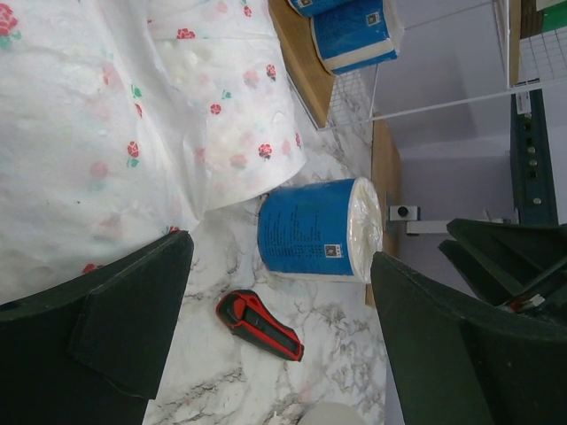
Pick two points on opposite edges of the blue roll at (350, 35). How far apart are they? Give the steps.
True size ≈ 12.1 cm
Edge pixels: (316, 46), (399, 22)
Apparent size = √((399 − 316)² + (46 − 22)²) = 86 px
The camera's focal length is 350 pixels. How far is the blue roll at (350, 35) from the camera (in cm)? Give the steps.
Distance = focal length × true size ÷ apparent size = 350 × 12.1 ÷ 86 = 49.2 cm
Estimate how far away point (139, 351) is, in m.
0.109
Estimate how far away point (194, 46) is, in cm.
17.8
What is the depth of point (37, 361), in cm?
6.5
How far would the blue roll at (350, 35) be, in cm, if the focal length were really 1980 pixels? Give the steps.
Distance = focal length × true size ÷ apparent size = 1980 × 12.1 ÷ 86 = 278.6 cm
